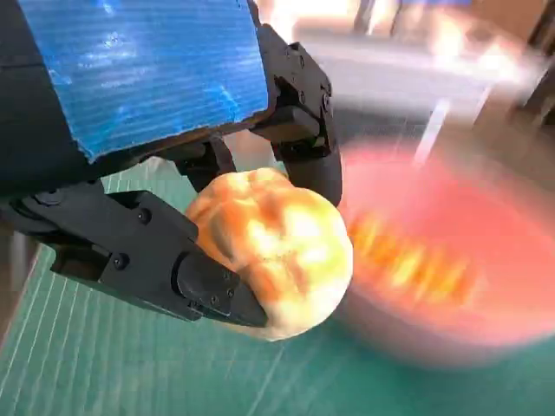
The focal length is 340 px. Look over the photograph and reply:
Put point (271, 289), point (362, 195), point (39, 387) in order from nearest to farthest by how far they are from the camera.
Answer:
point (271, 289) → point (39, 387) → point (362, 195)

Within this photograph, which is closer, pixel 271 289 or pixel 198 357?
pixel 271 289

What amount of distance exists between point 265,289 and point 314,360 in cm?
17.2

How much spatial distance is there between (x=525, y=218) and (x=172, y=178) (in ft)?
1.18

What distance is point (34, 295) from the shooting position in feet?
0.88

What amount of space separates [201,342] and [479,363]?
0.22 meters

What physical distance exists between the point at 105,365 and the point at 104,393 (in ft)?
0.06

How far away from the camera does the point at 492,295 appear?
10.40 inches

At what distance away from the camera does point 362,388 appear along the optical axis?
24.2 cm

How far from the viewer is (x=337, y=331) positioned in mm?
277

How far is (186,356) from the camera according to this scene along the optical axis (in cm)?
24.5

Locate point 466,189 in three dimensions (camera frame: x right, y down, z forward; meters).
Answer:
(0.175, -0.019, 0.309)

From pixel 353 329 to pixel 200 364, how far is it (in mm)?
123

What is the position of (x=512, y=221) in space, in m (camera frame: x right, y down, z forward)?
(0.196, 0.009, 0.280)

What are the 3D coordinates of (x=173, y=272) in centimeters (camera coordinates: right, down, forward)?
(-2.6, 1.6, 8.7)

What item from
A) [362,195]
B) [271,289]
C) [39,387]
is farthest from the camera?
[362,195]

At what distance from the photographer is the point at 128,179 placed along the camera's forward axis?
1.306ft

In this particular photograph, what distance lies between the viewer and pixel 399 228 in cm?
32.8

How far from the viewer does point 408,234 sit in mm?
327

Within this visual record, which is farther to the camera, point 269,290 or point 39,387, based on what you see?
point 39,387

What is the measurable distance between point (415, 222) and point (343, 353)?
5.68 inches

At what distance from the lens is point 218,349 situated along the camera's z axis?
0.25 m

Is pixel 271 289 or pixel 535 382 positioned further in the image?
pixel 535 382
